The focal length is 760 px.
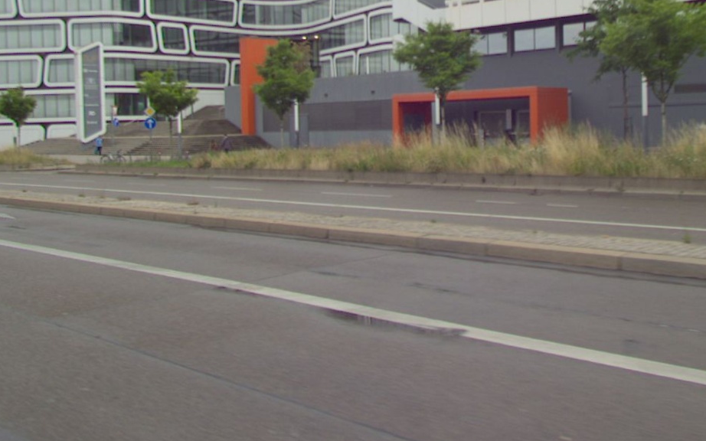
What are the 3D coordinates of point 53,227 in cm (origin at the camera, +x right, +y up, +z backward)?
(-519, -7, -1403)

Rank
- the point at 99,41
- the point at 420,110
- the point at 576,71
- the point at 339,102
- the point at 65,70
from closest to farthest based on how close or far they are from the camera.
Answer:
the point at 576,71 < the point at 420,110 < the point at 339,102 < the point at 99,41 < the point at 65,70

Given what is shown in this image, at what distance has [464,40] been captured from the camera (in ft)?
92.4

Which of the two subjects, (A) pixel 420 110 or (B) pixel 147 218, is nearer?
(B) pixel 147 218

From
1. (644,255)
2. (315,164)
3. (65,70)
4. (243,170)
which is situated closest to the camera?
(644,255)

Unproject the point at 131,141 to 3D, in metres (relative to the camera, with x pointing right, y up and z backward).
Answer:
(-19.04, 6.79, -67.95)

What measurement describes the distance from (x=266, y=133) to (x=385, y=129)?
14.3m

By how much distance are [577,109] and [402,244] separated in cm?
3701

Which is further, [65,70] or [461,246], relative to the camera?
[65,70]

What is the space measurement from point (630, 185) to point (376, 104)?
37518 millimetres

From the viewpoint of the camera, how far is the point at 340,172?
28963mm

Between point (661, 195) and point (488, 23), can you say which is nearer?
point (661, 195)

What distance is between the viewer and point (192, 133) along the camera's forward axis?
214ft

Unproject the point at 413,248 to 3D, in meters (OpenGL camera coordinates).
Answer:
(0.83, -0.36, -10.19)

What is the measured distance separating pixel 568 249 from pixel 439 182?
53.8ft

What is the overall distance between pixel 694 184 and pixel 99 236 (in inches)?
572

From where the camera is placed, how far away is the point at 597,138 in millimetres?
23212

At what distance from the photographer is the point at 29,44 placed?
81.1 m

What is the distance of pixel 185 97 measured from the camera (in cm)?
4235

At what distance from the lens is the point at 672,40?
2227cm

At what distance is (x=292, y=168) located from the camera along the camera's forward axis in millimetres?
31059

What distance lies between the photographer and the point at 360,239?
1096cm

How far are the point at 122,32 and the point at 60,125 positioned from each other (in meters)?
11.2
